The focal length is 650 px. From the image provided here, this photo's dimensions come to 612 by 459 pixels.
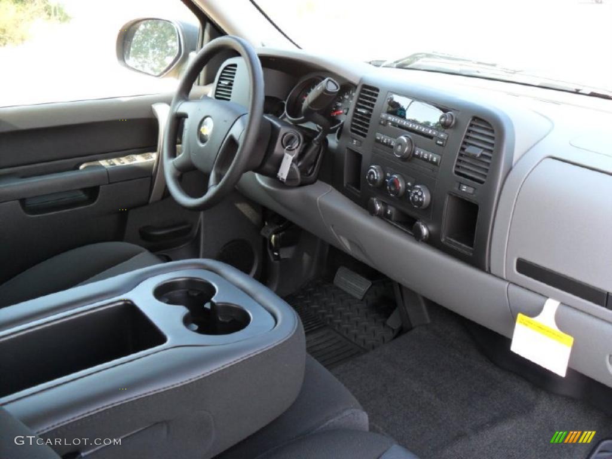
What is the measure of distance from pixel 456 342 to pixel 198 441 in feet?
4.99

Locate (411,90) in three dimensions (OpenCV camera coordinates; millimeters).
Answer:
(292, -385, 1809)

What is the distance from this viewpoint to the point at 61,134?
2.29 meters

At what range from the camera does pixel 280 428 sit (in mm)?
1222

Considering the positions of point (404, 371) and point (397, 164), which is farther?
point (404, 371)

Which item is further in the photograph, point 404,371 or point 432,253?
point 404,371

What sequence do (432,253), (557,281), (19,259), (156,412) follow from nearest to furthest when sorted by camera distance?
(156,412)
(557,281)
(432,253)
(19,259)

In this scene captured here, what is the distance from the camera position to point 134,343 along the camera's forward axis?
1325 mm

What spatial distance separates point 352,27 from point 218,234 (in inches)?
42.6

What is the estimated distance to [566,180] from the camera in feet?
4.73

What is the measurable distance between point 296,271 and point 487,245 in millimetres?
1296

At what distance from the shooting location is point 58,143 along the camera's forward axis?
7.51ft

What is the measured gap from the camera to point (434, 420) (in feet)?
6.77

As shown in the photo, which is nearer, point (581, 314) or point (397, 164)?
point (581, 314)

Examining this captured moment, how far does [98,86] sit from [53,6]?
0.32m

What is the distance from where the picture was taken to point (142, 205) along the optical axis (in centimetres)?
245

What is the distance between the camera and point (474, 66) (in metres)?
2.12

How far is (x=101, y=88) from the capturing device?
96.0 inches

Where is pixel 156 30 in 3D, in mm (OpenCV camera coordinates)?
(-588, -786, 2574)

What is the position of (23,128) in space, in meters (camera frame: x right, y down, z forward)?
(-0.95, -0.34, 2.18)

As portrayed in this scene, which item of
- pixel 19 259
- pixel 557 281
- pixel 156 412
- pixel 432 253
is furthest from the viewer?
pixel 19 259

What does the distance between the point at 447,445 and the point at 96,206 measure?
1.44m

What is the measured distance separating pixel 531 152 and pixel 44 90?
1.67m
